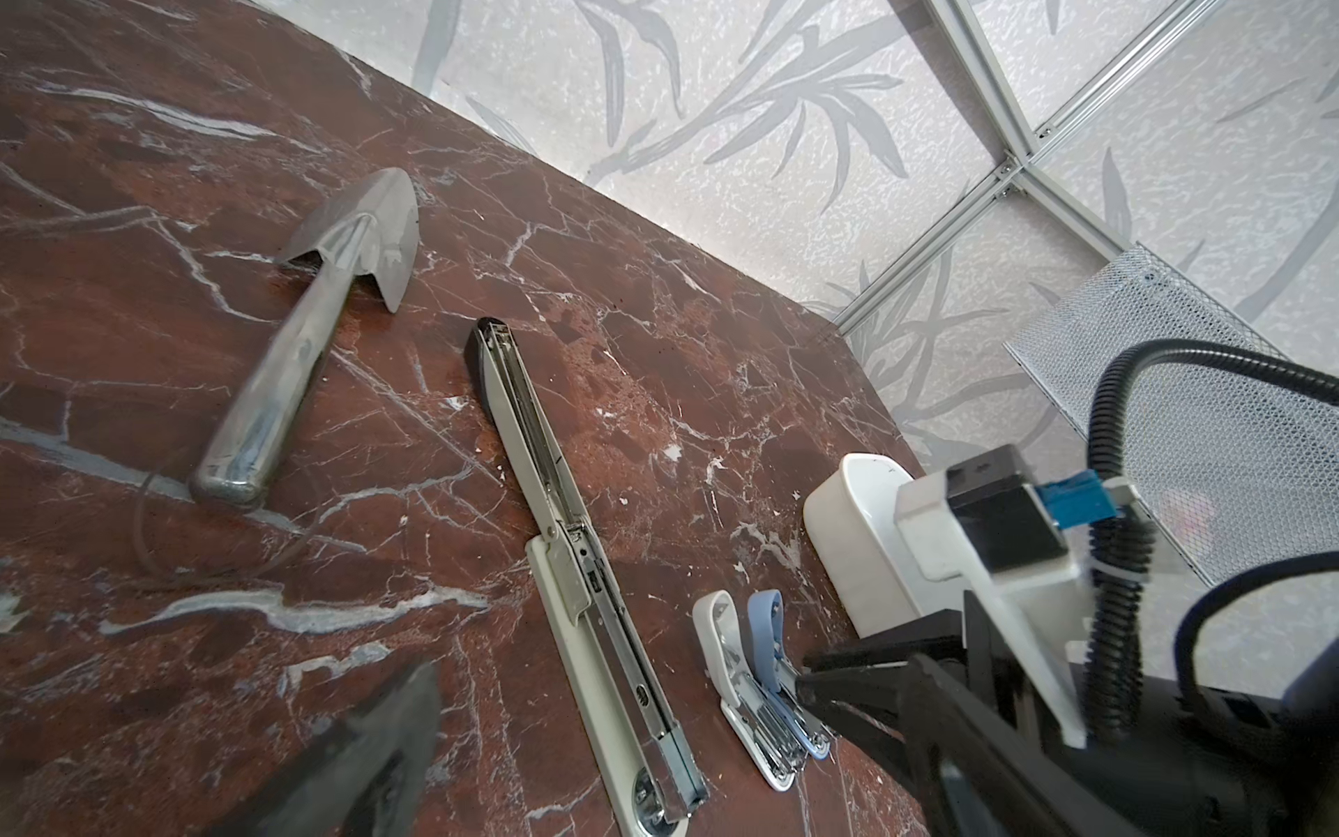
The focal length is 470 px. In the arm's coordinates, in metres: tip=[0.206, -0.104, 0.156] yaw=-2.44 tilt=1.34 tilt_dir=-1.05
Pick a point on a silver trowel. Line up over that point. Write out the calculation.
Silver trowel: pixel (360, 231)
Going straight down, the gripper lands at: (424, 813)
Offset right in the image ≈ -0.136 m
Offset up in the image ≈ 0.245 m
Image right, in the arm's axes = (cos(yaw), sin(yaw)) = (cos(-2.44), sin(-2.44)) = (-0.764, -0.645)
Image up, in the arm's axes = (-sin(yaw), cos(yaw)) = (0.645, -0.764)
Move = offset right · image right + offset up · image up = -0.136 · (-0.764, -0.645) + 0.245 · (0.645, -0.764) = (0.262, -0.099) m
Target = tip + move = (0.206, -0.104) + (0.262, -0.099) = (0.468, -0.203) m
Length of the move = √(0.262² + (-0.099)²) = 0.280 m
Lined up before the move (within 0.02 m)? 0.280 ≥ 0.02, so no
